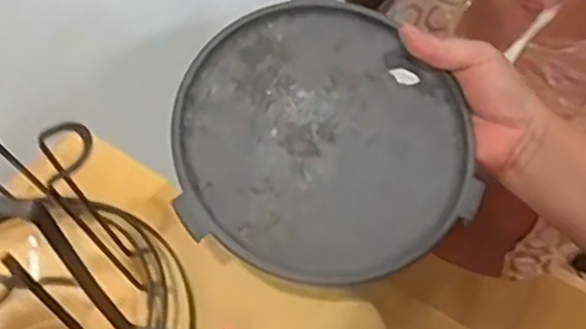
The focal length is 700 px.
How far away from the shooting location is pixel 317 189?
0.430 meters

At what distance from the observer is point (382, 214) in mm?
426

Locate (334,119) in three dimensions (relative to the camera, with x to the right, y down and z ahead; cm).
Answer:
(2.7, -2.9, 44.6)

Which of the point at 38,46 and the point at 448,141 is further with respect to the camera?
the point at 38,46

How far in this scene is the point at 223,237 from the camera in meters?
0.408

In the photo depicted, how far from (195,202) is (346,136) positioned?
103mm

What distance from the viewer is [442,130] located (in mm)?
453

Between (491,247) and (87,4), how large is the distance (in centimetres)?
66.5

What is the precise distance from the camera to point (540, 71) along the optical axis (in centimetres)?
84.5

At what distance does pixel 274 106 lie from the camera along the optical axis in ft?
1.468

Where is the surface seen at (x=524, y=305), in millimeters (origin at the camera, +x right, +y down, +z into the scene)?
(475, 288, 1417)

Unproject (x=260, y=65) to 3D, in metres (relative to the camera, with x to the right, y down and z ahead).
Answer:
(-0.021, -0.065, 0.456)

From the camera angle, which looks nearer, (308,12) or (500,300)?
(308,12)

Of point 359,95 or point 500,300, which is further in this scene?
point 500,300

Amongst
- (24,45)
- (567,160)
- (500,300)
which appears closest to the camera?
(567,160)

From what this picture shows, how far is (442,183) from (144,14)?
1.694 feet

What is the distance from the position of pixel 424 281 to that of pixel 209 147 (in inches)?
43.18

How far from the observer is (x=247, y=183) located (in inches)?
16.81

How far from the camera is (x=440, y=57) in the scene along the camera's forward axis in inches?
17.52

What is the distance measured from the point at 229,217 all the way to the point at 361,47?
0.146 meters

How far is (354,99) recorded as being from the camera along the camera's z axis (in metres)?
0.453

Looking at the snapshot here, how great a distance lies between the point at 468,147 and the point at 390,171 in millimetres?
55

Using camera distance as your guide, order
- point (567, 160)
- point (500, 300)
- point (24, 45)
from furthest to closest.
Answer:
point (500, 300), point (24, 45), point (567, 160)
